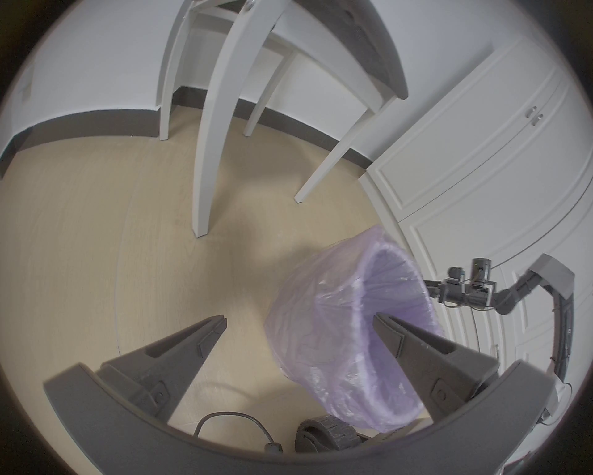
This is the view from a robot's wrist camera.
the spot at pixel x=323, y=128 distance from lens (centimetres) ... 80.3
Euclidean distance the spot at pixel x=323, y=128 to the spot at pixel x=173, y=344 (centimetres) ... 103.4
dist the spot at pixel x=208, y=282 to the spot at pixel x=290, y=177 (centimetres) ... 46.3
more distant of the spot at pixel x=330, y=143 / the spot at pixel x=154, y=303 ... spot at pixel x=330, y=143
sensor-to-spot at pixel x=290, y=177 distance (centimetres) ... 58.7
camera range to the spot at pixel x=173, y=344 (centimetres) ... 5.0
